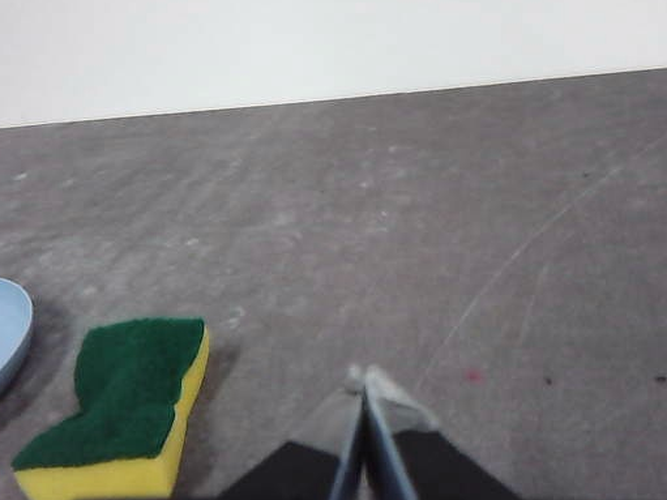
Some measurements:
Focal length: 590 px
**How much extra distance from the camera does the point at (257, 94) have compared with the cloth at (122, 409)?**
Just about 532 millimeters.

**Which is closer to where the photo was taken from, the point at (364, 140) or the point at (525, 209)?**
The point at (525, 209), it seems.

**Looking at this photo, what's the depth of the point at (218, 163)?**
Somewhere near 638 millimeters.

